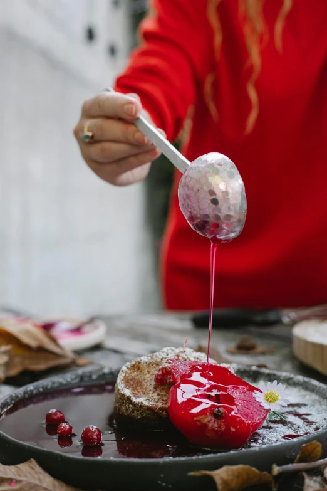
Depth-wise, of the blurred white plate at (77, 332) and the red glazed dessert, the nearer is the red glazed dessert.
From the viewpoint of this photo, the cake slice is 65.7 cm away.
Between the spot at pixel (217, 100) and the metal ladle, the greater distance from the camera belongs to the spot at pixel (217, 100).
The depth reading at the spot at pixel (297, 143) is 127.0 cm.
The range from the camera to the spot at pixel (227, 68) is 133.3 cm.
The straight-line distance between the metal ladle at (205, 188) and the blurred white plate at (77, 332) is 41.7 cm.
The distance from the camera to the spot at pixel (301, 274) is 127.6 cm.
